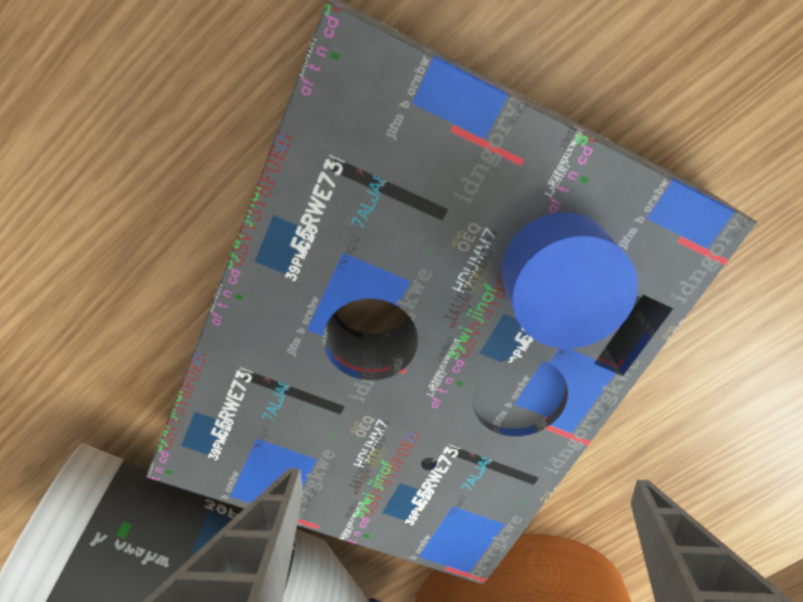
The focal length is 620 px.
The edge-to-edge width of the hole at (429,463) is 5 mm.
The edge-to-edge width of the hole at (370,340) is 27 mm.
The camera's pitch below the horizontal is 63 deg.
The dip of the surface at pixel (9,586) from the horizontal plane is 11 deg.
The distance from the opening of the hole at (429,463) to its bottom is 3 mm.
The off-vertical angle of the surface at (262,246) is 90 deg.
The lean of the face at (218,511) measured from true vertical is 16 deg.
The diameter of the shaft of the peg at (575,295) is 31 mm.
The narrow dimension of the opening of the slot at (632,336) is 11 mm.
